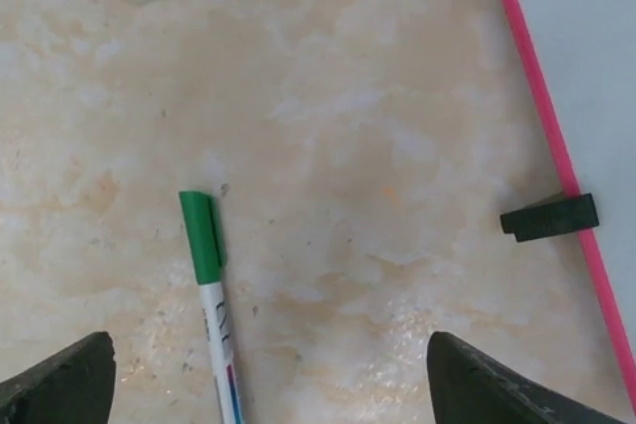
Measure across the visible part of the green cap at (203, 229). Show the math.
True size: about 4.0 cm
Edge pixels: (196, 192), (214, 282)
Apparent size = sqrt((214 - 196)^2 + (282 - 192)^2) = 92 px
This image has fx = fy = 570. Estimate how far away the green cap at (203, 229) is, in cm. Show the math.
Distance from the camera = focal length * true size / apparent size = 570 * 4.0 / 92 = 24.8 cm
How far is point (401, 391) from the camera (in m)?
0.258
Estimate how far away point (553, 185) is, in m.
0.250
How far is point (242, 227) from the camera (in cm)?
25.8
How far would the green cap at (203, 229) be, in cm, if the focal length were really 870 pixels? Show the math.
Distance from the camera = focal length * true size / apparent size = 870 * 4.0 / 92 = 37.8 cm
